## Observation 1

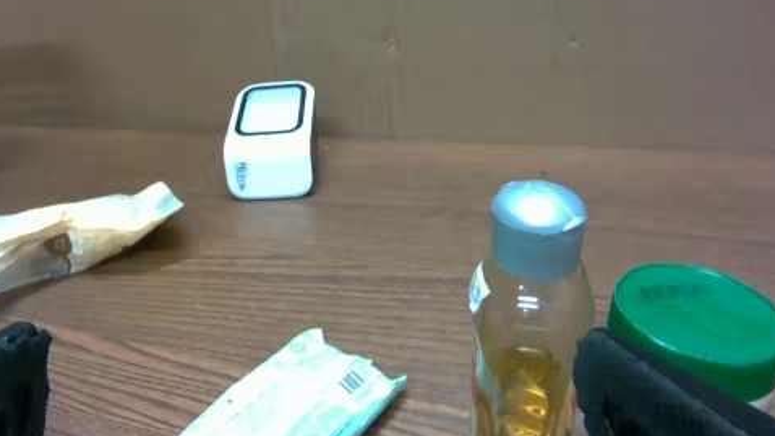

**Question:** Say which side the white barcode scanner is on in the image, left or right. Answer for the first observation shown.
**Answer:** left

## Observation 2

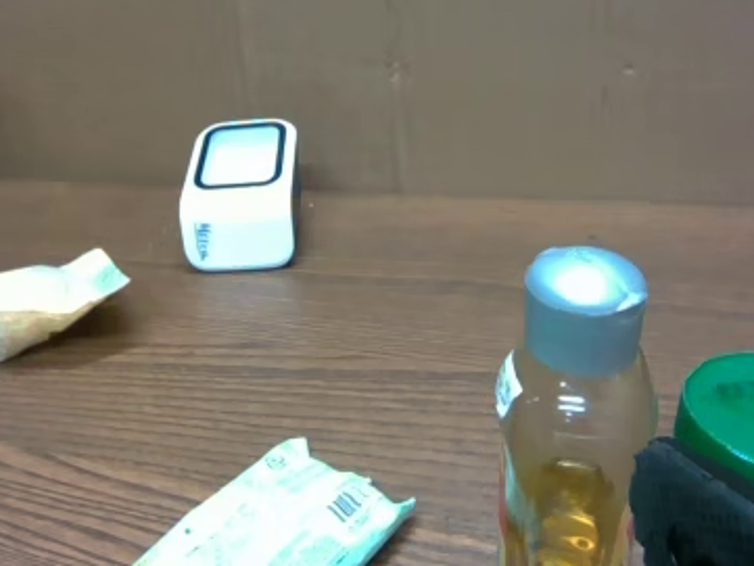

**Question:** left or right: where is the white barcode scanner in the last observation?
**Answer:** left

